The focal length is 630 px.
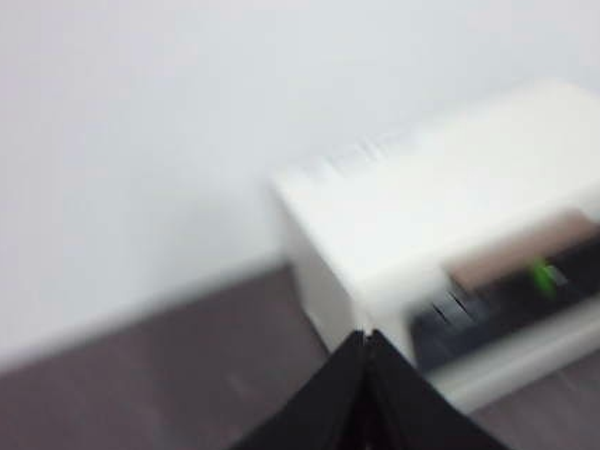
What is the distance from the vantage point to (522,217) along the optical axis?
51.5cm

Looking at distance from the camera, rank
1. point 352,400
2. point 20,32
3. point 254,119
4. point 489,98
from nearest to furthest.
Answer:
point 352,400 → point 20,32 → point 254,119 → point 489,98

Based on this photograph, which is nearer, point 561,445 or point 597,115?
point 561,445

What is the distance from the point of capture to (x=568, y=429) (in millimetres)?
573

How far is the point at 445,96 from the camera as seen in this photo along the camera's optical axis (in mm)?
879

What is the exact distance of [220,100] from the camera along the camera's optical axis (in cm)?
77.7

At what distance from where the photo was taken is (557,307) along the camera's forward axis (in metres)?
0.587

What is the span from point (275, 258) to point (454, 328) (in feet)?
1.306

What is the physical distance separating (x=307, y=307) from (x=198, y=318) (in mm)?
184

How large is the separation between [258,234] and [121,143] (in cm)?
21.9

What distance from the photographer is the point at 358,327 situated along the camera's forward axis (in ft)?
1.691

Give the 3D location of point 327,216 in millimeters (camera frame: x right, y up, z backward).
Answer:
(25, 8, -581)

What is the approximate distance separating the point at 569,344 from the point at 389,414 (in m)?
0.589

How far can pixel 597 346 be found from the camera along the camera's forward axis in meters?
0.642

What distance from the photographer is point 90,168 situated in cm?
76.6

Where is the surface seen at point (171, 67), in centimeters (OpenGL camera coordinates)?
(-14.4, 17.8, -74.1)

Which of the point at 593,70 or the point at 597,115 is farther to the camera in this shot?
the point at 593,70

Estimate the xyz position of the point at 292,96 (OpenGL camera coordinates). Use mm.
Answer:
(-9, 162, -804)

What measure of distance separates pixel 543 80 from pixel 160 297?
2.076 ft

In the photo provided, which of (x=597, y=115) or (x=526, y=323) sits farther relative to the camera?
(x=597, y=115)

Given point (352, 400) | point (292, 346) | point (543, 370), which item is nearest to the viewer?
point (352, 400)

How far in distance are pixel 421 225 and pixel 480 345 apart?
13.2cm

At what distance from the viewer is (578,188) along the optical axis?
0.531 metres
